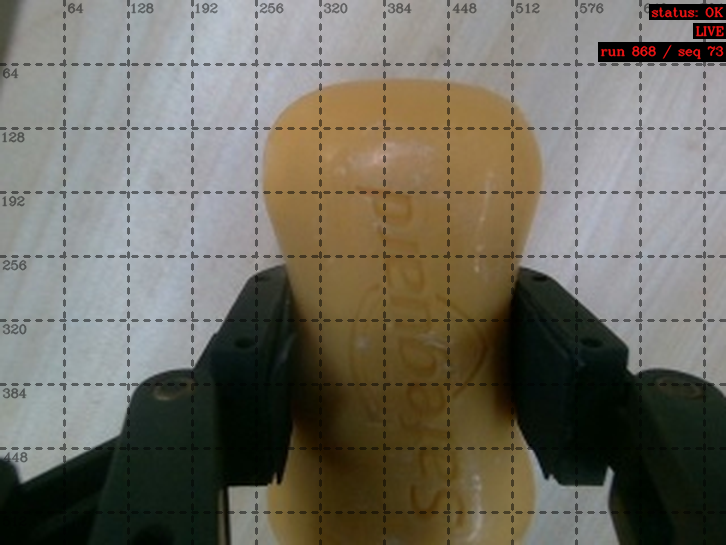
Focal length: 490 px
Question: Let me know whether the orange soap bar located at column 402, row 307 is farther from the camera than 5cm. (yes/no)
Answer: yes

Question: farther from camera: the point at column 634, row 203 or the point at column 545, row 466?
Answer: I think the point at column 634, row 203.

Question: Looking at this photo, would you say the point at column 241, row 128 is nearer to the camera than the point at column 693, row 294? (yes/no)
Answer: yes

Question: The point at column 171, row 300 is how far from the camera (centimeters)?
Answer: Looks like 13.2cm.

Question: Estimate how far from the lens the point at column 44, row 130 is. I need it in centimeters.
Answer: The point at column 44, row 130 sits about 12.1cm away.

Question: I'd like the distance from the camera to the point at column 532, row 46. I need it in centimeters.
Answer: Roughly 13.7cm.

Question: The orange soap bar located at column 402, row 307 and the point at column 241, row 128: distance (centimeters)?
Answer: Around 7.7cm.

